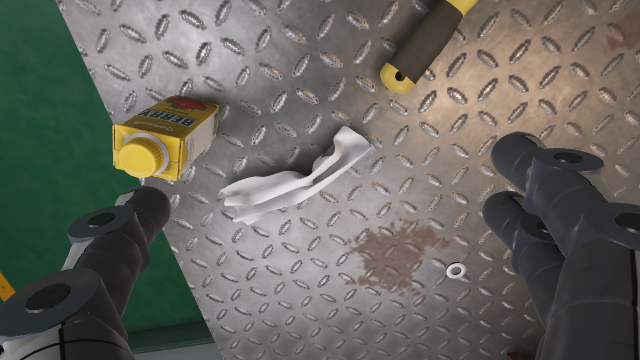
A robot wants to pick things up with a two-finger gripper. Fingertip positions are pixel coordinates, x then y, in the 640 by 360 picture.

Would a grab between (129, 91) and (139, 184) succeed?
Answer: Yes

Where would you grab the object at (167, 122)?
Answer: [[102, 135], [209, 164]]

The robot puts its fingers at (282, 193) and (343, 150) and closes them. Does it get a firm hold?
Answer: No

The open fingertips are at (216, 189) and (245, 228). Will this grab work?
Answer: No

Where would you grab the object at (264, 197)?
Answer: [[285, 158], [311, 201]]

